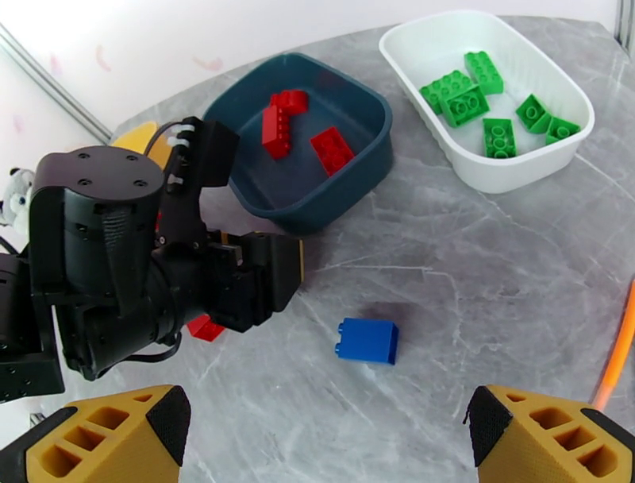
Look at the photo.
To line the gripper up with the single blue brick, it needs to move 3 centimeters to the right.
The axial distance from the jaws to the white tray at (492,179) is 19 centimeters.
Horizontally, the white tray is offset from the gripper to the right.
Along where the gripper points, the separation between its tips and the single blue brick is 12 centimeters.
For the fingers to point right at the white tray, the wrist-cam view says move up.
